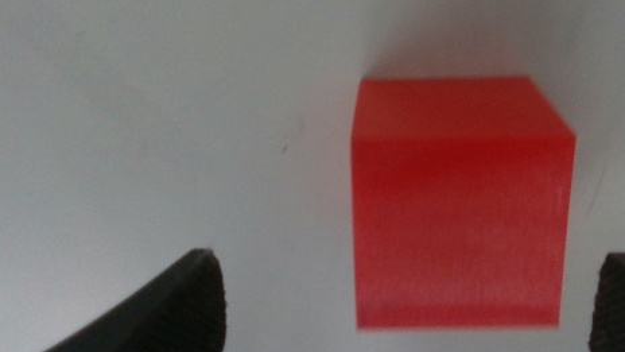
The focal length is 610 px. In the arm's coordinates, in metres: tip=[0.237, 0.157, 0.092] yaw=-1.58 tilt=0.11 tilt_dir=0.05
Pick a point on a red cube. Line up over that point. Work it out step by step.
Red cube: at (462, 201)
Spot straight below the gripper: (403, 266)
Offset right in the image: about 0.013 m
Offset up in the image: about 0.015 m
Image right, in the arm's axes = (cos(yaw), sin(yaw)) = (cos(-1.58), sin(-1.58)) = (-0.009, -1.000)
Image up, in the arm's axes = (-sin(yaw), cos(yaw)) = (1.000, -0.009)
Move = offset right * image right + offset up * image up = 0.013 * (-0.009, -1.000) + 0.015 * (1.000, -0.009) = (0.015, -0.013) m
New position = tip + move = (0.237, 0.157) + (0.015, -0.013) = (0.252, 0.144) m
Length of the move = sqrt(0.015^2 + (-0.013)^2) = 0.01985 m
Lined up already (within 0.02 m)? 0.01985 < 0.02, so yes
